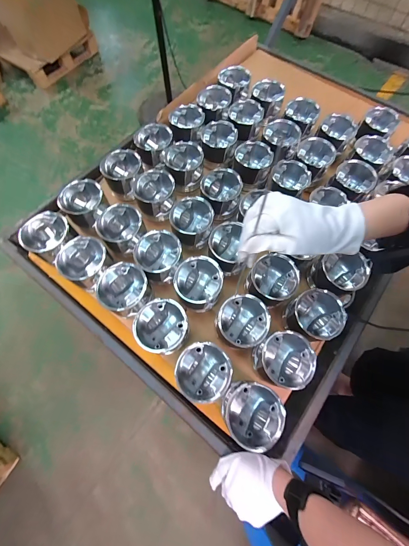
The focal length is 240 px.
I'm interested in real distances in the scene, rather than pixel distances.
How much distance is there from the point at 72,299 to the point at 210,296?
12.04 inches

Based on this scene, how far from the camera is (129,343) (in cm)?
49.9

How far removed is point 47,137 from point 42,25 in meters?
0.62

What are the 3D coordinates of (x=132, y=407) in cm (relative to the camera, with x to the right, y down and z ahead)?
(-30.6, 57.1, 103.3)

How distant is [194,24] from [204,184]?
87.02 inches

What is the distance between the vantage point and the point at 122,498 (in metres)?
0.94

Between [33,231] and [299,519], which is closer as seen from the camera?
[299,519]

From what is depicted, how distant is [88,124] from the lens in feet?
5.06

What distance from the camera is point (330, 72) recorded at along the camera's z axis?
1.85 m

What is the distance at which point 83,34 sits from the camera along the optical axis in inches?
62.61

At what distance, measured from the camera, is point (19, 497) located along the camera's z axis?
908mm

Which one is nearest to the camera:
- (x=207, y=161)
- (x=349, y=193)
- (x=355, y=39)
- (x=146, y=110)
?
(x=349, y=193)

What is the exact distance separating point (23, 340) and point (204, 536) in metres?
1.13

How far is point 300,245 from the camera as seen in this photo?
0.28 m

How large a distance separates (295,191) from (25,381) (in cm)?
126.0

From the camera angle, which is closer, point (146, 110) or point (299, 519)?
point (299, 519)

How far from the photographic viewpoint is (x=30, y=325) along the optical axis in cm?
122.8

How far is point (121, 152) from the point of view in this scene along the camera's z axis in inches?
22.62

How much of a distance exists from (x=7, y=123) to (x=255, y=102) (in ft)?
5.74

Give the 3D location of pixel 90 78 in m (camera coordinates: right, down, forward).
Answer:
(-0.781, -1.331, 1.671)

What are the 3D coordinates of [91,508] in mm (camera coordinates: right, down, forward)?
(-427, 888, 921)

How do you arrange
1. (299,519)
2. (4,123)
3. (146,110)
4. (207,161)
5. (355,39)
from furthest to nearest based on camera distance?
(355,39)
(4,123)
(146,110)
(207,161)
(299,519)

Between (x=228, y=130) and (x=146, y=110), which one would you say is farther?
(x=146, y=110)
